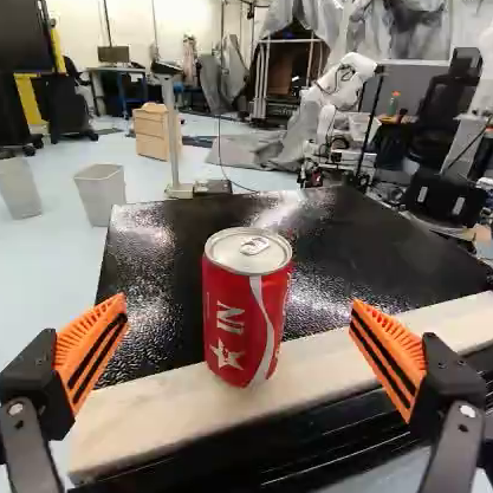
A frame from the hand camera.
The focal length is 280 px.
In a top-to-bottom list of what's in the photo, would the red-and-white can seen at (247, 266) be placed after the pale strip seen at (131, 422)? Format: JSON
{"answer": "no"}
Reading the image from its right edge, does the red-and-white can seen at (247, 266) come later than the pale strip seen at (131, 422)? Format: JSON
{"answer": "no"}
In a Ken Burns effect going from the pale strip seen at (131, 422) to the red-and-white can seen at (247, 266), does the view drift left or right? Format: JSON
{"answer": "right"}
